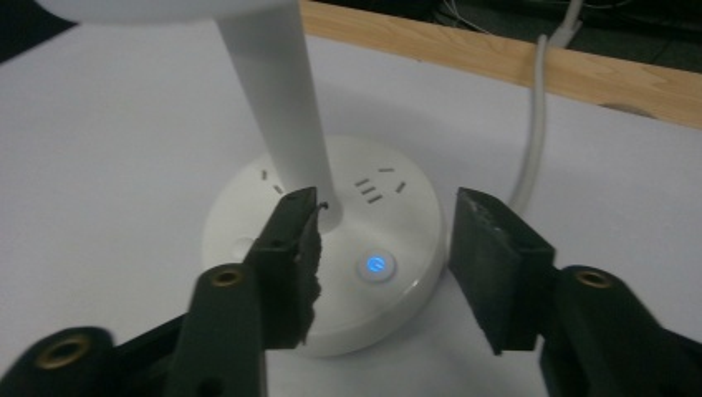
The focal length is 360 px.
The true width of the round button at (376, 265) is 16 mm.
